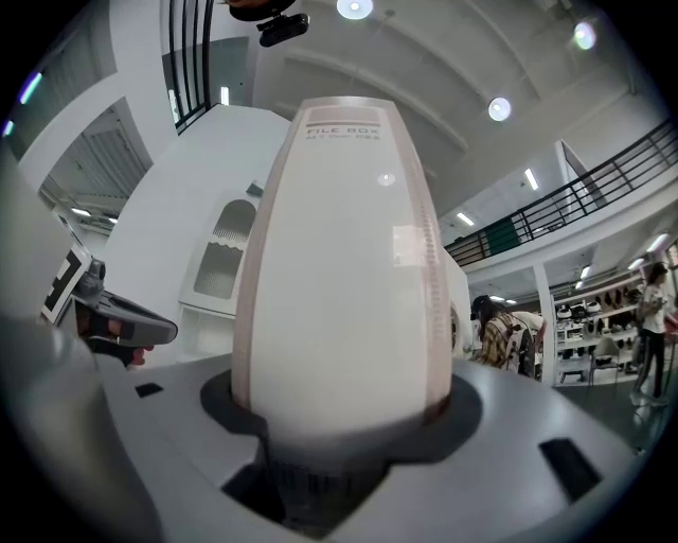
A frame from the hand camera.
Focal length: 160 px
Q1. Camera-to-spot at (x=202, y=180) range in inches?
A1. 33.1 inches.

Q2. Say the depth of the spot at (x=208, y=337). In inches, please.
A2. 27.6 inches.

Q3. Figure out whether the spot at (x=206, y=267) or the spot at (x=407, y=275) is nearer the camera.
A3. The spot at (x=407, y=275).

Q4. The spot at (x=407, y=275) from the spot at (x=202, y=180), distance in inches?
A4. 55.9 inches.

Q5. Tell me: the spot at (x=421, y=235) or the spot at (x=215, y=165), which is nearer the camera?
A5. The spot at (x=421, y=235).

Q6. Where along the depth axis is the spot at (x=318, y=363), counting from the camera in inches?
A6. 2.1 inches.

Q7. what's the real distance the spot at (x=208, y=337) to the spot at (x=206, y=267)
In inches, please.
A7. 16.6 inches.

